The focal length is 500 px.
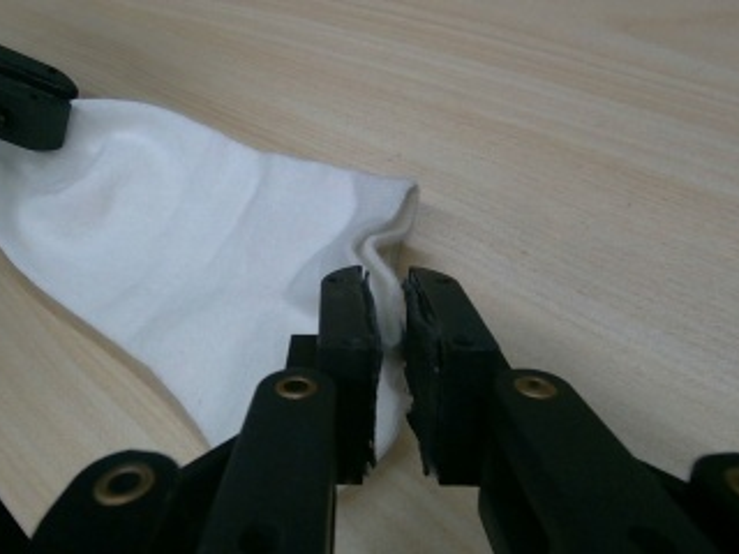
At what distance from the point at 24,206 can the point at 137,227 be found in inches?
2.31

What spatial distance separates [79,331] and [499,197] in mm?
148

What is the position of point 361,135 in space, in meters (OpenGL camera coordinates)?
(-0.003, 0.051, -0.179)

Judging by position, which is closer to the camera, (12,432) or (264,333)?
(264,333)

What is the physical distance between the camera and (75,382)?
0.160 meters

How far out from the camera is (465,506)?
0.400ft

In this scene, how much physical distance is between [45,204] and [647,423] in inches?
8.33

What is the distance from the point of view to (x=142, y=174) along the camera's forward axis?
0.175 m

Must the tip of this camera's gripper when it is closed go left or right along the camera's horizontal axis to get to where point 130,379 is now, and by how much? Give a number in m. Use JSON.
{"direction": "left", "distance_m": 0.079}

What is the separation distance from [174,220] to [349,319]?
0.108 metres

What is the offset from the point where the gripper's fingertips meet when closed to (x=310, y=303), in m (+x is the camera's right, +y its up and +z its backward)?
(-0.017, 0.000, -0.014)

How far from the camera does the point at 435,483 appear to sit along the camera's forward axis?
125 mm

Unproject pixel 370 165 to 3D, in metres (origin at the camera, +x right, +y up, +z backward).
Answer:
(0.000, 0.038, -0.172)

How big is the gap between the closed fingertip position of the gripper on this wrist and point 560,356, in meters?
0.053

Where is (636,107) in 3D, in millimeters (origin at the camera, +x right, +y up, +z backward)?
(83, 53, -160)

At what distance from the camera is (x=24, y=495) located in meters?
0.147

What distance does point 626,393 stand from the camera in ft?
0.413

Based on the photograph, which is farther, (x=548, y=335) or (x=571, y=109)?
(x=571, y=109)

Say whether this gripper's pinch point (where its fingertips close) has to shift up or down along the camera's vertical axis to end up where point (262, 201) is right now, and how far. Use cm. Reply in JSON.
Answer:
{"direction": "up", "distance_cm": 3.0}

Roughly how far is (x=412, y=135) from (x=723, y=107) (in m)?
0.093

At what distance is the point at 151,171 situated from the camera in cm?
17.4

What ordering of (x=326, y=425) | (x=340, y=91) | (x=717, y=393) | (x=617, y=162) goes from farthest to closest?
(x=340, y=91) > (x=617, y=162) > (x=717, y=393) > (x=326, y=425)

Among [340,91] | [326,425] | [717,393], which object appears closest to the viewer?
[326,425]

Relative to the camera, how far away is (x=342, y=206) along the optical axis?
13.9 cm

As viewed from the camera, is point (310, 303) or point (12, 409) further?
point (12, 409)

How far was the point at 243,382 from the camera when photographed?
0.124 meters

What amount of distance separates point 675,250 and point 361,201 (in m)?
0.085
